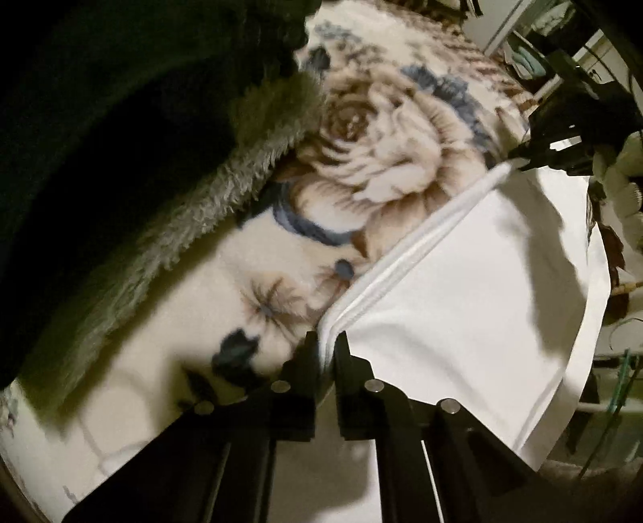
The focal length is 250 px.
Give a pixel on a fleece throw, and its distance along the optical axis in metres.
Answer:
[225, 193], 0.116 metres

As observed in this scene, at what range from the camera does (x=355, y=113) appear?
0.548ft

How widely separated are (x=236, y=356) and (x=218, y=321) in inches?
0.82

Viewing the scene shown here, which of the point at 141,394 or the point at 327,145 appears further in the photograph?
the point at 327,145

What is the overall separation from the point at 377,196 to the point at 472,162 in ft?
0.350

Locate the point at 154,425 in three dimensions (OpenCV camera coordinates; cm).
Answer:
(-10.1, 9.1, 9.7)

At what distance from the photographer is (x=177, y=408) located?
0.337 ft

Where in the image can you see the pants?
(462, 305)

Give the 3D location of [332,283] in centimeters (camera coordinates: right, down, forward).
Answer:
(0.4, 0.6, 13.4)

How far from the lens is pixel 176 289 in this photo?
0.119 m

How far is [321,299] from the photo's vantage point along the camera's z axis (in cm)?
13.1

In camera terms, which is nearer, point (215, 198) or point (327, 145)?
point (215, 198)

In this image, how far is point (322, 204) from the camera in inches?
5.66

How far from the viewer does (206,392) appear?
0.108 meters

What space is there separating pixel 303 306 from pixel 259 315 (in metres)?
0.024

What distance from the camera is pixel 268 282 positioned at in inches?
5.06

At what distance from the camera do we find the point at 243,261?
0.422ft

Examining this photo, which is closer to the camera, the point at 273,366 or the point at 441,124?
the point at 273,366

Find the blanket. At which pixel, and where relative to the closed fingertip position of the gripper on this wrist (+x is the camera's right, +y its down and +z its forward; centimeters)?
(249, 289), offset (-4.0, -2.5, -0.4)

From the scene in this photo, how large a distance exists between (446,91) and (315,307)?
10.48 inches
